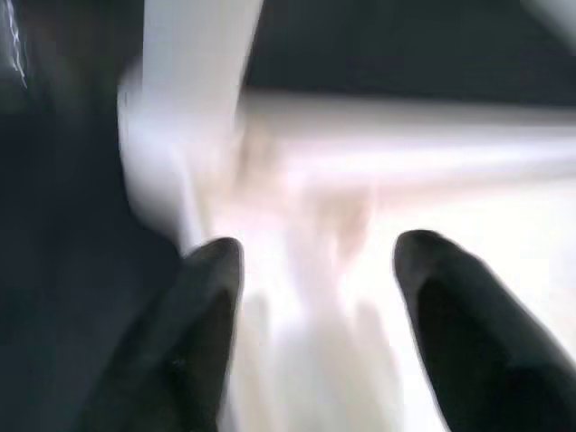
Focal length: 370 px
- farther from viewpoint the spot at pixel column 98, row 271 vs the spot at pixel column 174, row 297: spot at pixel column 98, row 271
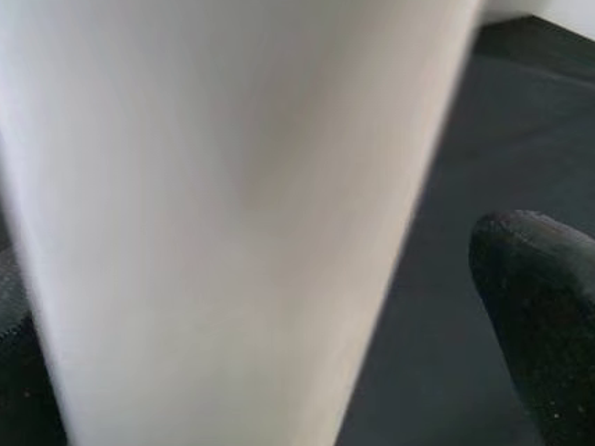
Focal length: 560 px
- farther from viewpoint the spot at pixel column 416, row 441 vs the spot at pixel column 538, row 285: spot at pixel column 416, row 441
